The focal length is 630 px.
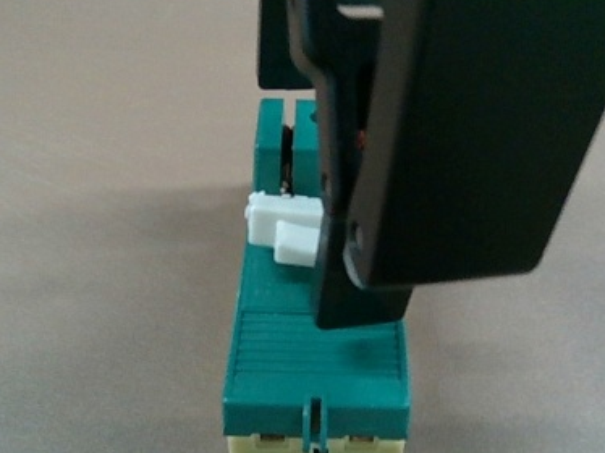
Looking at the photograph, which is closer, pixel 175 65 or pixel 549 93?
pixel 549 93

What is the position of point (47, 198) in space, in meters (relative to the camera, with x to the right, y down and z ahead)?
(-0.095, -0.010, 0.241)

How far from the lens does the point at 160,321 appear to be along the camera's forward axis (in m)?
0.195

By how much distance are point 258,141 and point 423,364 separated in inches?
3.20

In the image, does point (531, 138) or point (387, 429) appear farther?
point (387, 429)

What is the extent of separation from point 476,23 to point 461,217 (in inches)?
1.25

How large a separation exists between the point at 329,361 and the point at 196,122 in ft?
0.529

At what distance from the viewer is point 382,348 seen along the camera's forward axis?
150 millimetres

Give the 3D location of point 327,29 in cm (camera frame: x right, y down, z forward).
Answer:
(0.5, -3.6, 11.6)

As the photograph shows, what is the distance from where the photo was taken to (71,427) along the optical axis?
0.550 feet

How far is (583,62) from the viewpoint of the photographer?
0.282 ft

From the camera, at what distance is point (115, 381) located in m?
0.179

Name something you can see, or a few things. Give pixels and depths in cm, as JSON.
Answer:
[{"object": "switch", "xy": [316, 358], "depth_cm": 14.8}]

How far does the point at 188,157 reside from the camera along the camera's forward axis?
26.0 cm

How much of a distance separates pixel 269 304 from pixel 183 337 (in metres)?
0.043

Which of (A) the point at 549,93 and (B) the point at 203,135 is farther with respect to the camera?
(B) the point at 203,135

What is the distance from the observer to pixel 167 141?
10.57 inches

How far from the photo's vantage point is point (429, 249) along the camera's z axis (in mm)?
104
